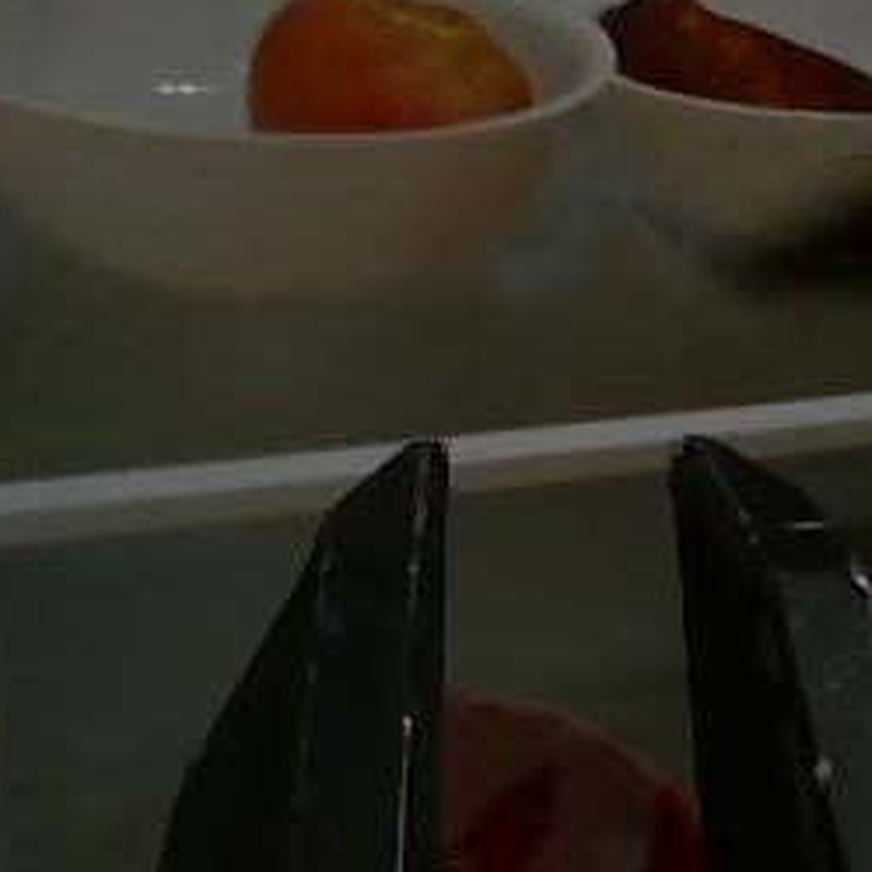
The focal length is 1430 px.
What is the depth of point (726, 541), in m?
0.087
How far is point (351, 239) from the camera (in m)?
0.296
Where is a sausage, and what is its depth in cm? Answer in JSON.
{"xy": [733, 61], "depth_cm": 37.9}
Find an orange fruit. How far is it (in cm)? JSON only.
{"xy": [383, 57], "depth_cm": 30.8}
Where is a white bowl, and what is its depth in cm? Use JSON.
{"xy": [225, 208], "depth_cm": 28.1}
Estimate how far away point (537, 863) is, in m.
0.424
